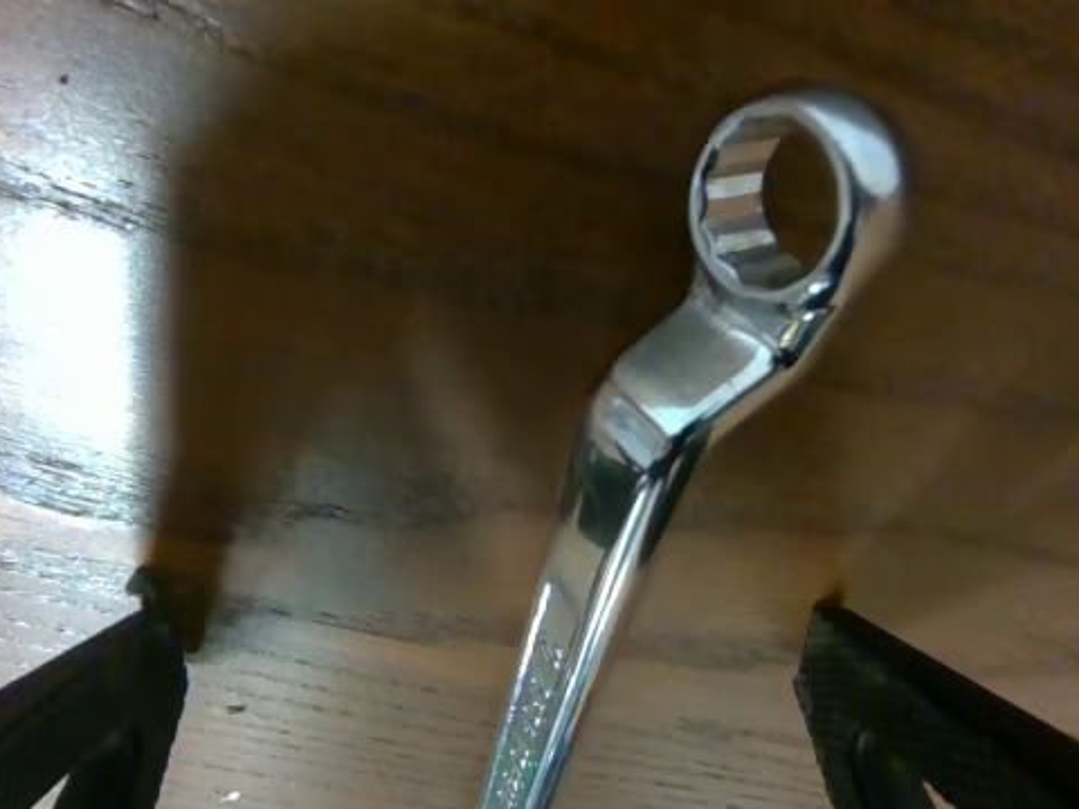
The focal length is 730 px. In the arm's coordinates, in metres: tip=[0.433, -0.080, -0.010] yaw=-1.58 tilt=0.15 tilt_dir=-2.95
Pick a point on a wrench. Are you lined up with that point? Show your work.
Wrench: pixel (720, 358)
Spot straight below the gripper: (483, 652)
Offset right in the picture ≈ 0.022 m
Offset up in the picture ≈ 0.047 m
Picture right, in the arm's axes = (cos(yaw), sin(yaw)) = (cos(-1.58), sin(-1.58)) = (-0.009, -1.000)
Picture up, in the arm's axes = (-sin(yaw), cos(yaw)) = (1.000, -0.009)
Move = offset right · picture right + offset up · picture up = 0.022 · (-0.009, -1.000) + 0.047 · (1.000, -0.009) = (0.047, -0.022) m
Goal = tip + move = (0.433, -0.080) + (0.047, -0.022) = (0.480, -0.102) m
Length of the move = √(0.047² + (-0.022)²) = 0.052 m
Lined up (within 0.02 m)? 0.052 ≥ 0.02, so no
